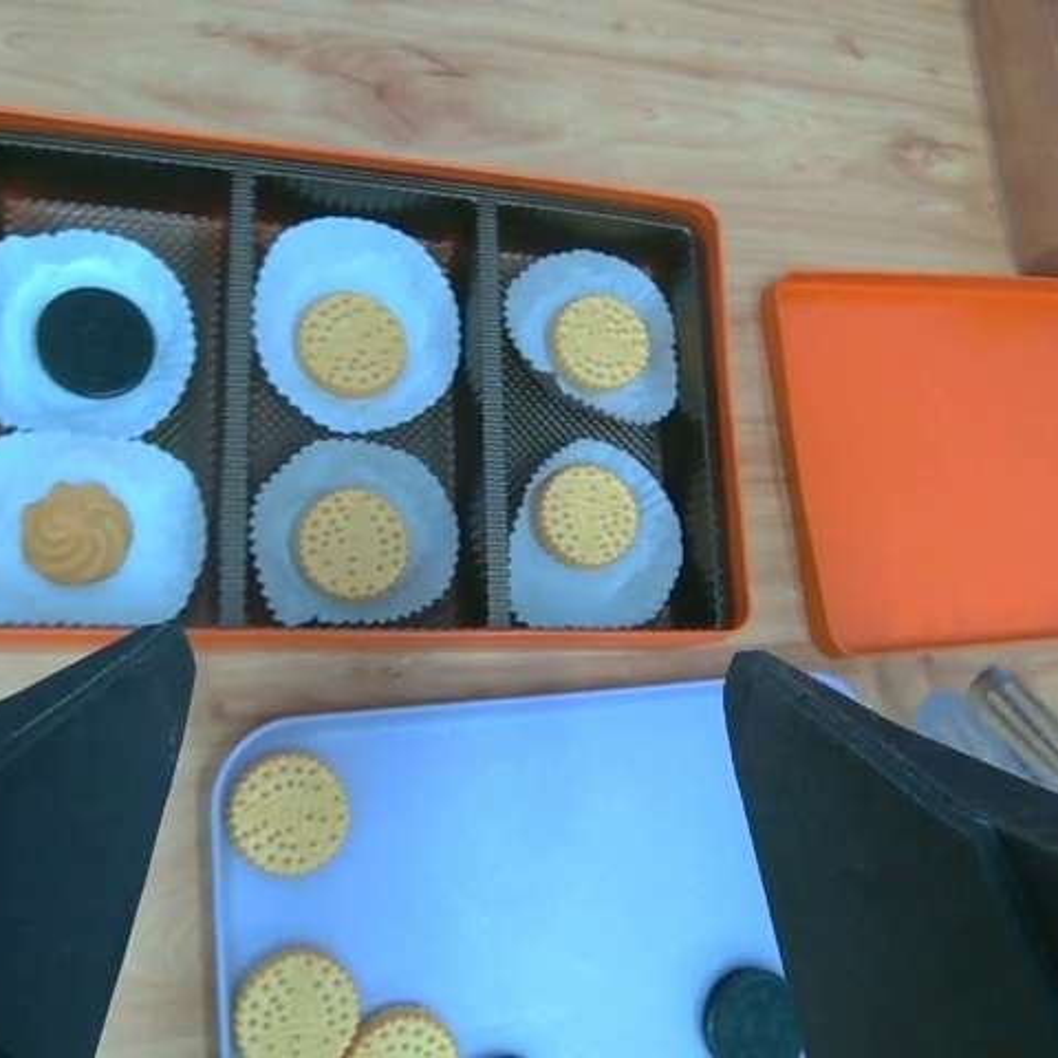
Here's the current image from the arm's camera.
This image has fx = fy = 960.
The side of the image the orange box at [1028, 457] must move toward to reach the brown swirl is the left.
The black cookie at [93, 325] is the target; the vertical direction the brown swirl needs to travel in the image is up.
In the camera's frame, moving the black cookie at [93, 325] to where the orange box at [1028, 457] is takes 46.7 cm to the right, 4.2 cm down and 14.0 cm forward.
